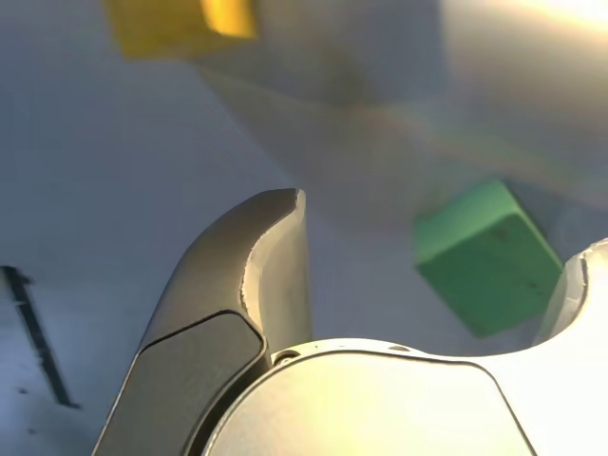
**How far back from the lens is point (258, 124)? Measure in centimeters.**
17 centimeters

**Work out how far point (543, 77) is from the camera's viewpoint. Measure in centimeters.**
14 centimeters

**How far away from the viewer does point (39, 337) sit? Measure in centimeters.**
30 centimeters

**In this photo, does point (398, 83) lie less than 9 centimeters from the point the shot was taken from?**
no

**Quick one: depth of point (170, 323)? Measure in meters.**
0.07 meters

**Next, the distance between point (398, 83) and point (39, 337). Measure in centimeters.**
33 centimeters

